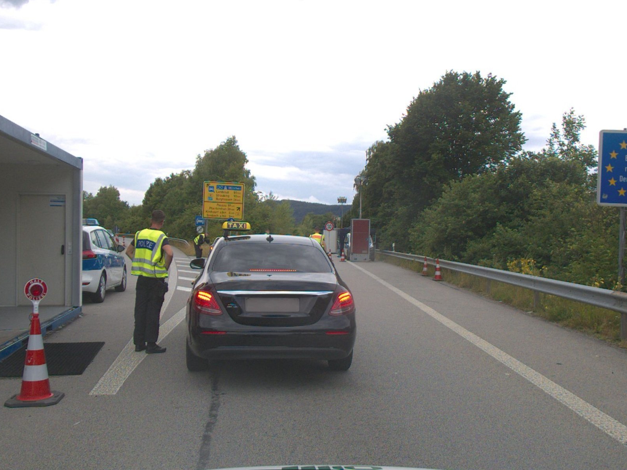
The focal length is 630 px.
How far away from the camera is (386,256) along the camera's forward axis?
4443cm

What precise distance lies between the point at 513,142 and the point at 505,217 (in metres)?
19.4

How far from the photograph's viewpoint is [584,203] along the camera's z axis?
16767 mm

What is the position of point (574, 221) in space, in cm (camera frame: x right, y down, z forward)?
(807, -42, 1978)

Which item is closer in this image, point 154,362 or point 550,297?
point 154,362

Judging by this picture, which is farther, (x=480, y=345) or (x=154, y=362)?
(x=480, y=345)

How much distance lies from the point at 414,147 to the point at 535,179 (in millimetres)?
18767

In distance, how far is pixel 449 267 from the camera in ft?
75.5

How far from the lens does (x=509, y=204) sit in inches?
945

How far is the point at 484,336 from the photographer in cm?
986

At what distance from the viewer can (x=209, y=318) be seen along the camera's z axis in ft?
19.8

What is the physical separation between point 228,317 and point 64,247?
6869 millimetres

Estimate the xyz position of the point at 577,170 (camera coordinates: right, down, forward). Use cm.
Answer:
(989, -232, 2389)

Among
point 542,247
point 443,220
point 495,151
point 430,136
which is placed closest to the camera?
point 542,247

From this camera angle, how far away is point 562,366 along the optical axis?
771 centimetres

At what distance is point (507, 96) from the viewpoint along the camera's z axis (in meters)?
42.9

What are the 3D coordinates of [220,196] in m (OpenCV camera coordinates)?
(-7.62, -3.00, 51.48)

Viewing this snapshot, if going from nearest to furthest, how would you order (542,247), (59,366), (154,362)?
(59,366), (154,362), (542,247)

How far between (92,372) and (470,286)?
15210 mm

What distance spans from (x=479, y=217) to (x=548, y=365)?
16.7 meters

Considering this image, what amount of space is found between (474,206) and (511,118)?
21.8 metres

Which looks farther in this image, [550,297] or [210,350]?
[550,297]

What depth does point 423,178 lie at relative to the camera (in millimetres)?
40467
